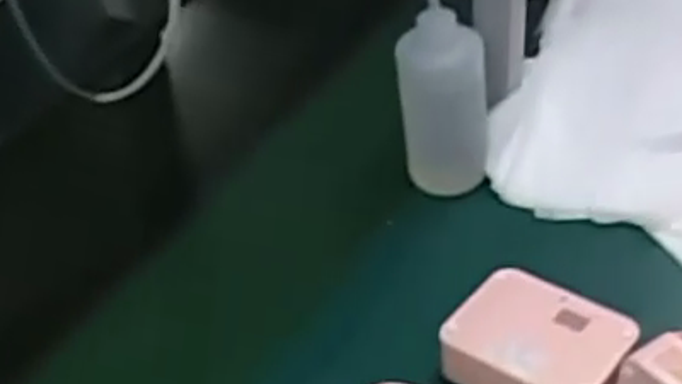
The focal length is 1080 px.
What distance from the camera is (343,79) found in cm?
127.2

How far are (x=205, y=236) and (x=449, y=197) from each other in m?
0.562

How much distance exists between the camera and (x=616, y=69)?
1124 millimetres

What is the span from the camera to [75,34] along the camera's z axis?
1242 millimetres

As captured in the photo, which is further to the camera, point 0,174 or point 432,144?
point 0,174

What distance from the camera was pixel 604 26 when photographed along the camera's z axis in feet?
3.701

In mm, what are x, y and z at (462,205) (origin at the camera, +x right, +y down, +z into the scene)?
(111, 12, 971)

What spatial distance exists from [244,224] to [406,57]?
0.598 m

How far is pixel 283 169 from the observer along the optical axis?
4.525 ft

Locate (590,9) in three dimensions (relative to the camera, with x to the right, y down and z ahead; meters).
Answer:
(0.260, -0.190, 1.120)

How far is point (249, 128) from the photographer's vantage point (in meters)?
1.318

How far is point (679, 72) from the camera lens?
1.152 metres

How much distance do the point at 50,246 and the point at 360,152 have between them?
1.432ft

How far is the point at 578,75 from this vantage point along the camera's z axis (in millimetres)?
1110

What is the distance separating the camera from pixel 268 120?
4.312ft

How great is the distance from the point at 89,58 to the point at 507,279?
641 mm

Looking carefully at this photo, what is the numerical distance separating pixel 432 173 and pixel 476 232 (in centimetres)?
6.7

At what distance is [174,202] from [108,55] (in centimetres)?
22.1

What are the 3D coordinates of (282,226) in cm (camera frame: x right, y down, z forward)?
(-7.7, 4.6, 145.2)

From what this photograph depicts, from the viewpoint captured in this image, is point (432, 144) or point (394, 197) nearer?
point (432, 144)
